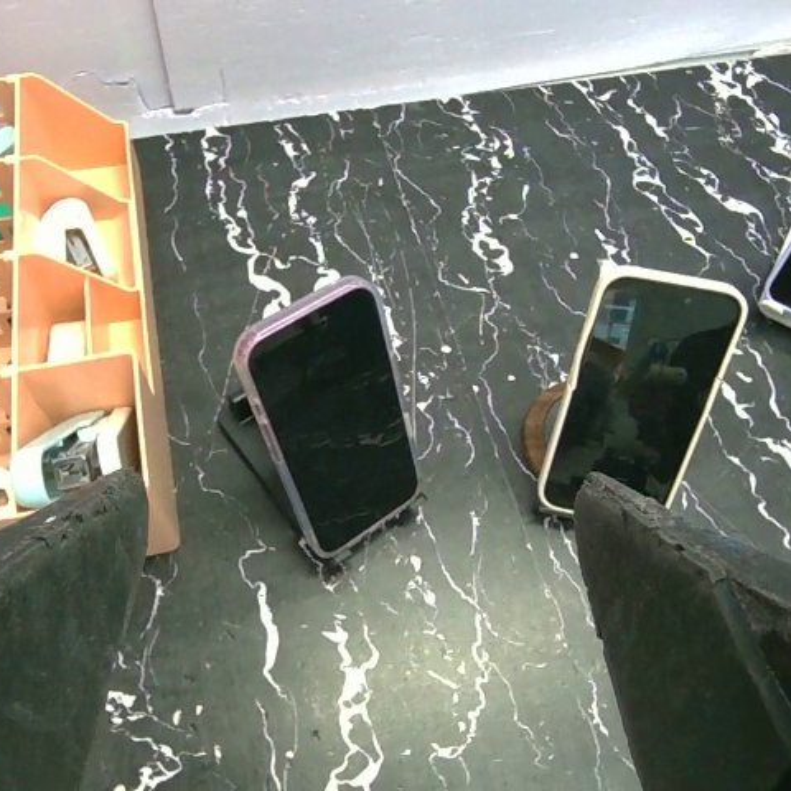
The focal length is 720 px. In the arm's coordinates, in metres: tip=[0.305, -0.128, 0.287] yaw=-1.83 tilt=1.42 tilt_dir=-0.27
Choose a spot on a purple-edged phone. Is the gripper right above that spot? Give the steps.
Purple-edged phone: at (330, 416)
Going straight down, the gripper lands at: (333, 694)
Error right in the image ≈ -0.007 m
Error up in the image ≈ 0.112 m
Image right, in the arm's axes = (cos(yaw), sin(yaw)) = (cos(-1.83), sin(-1.83)) = (-0.256, -0.967)
Image up, in the arm's axes = (-sin(yaw), cos(yaw)) = (0.967, -0.256)
Move = error right * image right + error up * image up = -0.007 * (-0.256, -0.967) + 0.112 * (0.967, -0.256) = (0.110, -0.022) m
Goal = tip + move = (0.305, -0.128) + (0.110, -0.022) = (0.415, -0.150) m
Length of the move = sqrt(0.110^2 + (-0.022)^2) = 0.112 m
Lined up (within 0.02 m)? 0.112 >= 0.02, so no
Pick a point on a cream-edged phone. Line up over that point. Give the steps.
Cream-edged phone: at (641, 389)
Going straight down, the gripper lands at: (333, 694)
Error right in the image ≈ 0.159 m
Error up in the image ≈ 0.141 m
Image right, in the arm's axes = (cos(yaw), sin(yaw)) = (cos(-1.83), sin(-1.83)) = (-0.256, -0.967)
Image up, in the arm's axes = (-sin(yaw), cos(yaw)) = (0.967, -0.256)
Move = error right * image right + error up * image up = 0.159 * (-0.256, -0.967) + 0.141 * (0.967, -0.256) = (0.096, -0.190) m
Goal = tip + move = (0.305, -0.128) + (0.096, -0.190) = (0.401, -0.318) m
Length of the move = sqrt(0.096^2 + (-0.190)^2) = 0.213 m
Lined up before the move (within 0.02 m)? 0.213 >= 0.02, so no
